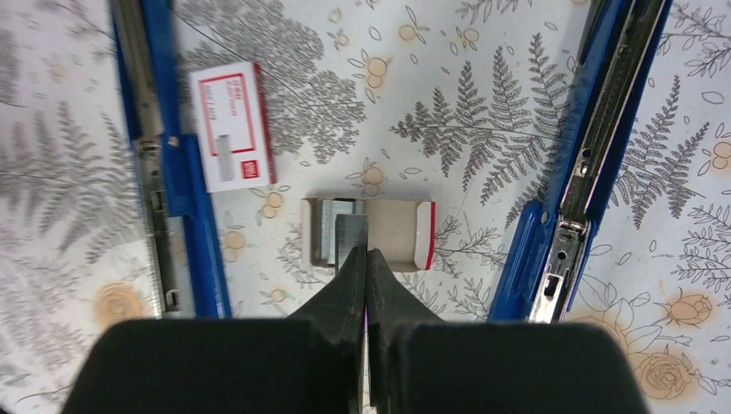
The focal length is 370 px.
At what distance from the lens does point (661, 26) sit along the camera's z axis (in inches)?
6.33

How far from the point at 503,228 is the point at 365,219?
0.097 m

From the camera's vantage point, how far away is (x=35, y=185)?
0.244 m

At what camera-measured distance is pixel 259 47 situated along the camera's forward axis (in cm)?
21.3

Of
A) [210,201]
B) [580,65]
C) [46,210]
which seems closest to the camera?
[580,65]

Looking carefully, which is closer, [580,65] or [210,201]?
[580,65]

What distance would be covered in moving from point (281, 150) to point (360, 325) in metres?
0.159

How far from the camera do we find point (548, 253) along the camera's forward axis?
0.572 feet

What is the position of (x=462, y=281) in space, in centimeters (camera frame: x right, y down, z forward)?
(5.3, 4.0, 21.1)

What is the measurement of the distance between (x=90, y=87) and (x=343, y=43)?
16.3cm

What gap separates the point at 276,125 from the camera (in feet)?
0.710

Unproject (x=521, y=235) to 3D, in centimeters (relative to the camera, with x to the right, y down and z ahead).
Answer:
(8.1, 1.3, 19.7)

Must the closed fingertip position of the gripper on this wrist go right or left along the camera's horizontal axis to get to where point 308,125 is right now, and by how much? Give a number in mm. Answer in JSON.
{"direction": "left", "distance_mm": 34}

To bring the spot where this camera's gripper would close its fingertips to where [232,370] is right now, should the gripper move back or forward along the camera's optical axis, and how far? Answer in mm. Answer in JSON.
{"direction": "back", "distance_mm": 118}

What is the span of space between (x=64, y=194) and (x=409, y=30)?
241 mm

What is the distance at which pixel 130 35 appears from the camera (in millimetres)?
196

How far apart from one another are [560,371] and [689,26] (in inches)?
9.13

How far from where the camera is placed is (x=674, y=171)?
0.622 feet

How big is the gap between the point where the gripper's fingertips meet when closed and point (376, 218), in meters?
0.062

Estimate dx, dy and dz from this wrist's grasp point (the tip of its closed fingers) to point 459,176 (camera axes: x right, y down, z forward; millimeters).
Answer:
(50, -37, 56)

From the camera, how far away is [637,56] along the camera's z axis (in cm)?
16.2

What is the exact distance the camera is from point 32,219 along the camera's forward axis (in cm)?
24.7

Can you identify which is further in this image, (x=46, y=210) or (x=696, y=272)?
(x=46, y=210)

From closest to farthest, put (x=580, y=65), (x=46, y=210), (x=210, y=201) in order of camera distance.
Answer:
1. (x=580, y=65)
2. (x=210, y=201)
3. (x=46, y=210)

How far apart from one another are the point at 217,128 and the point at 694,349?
28.6cm

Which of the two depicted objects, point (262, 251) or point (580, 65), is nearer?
point (580, 65)

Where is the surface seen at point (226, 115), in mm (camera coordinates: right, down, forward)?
(-80, -54, 208)
